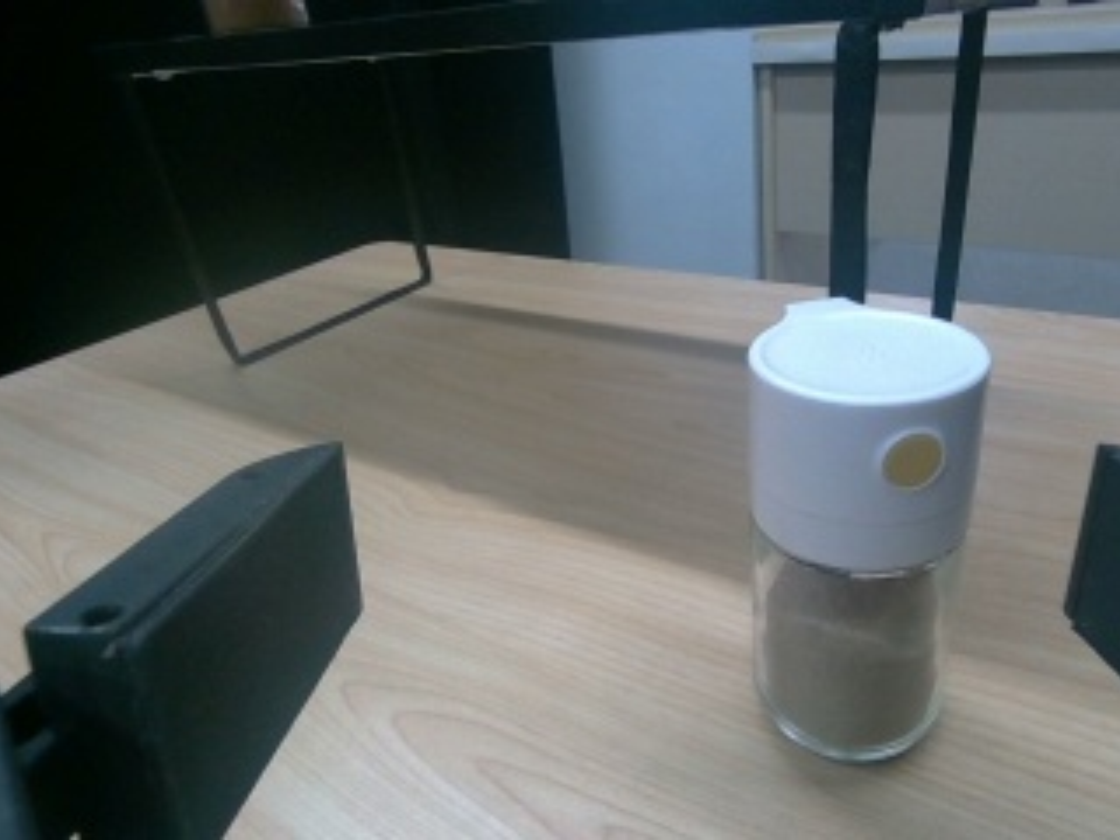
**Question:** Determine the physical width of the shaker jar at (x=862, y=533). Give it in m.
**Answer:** 0.065 m

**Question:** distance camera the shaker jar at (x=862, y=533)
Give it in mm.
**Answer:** 228 mm

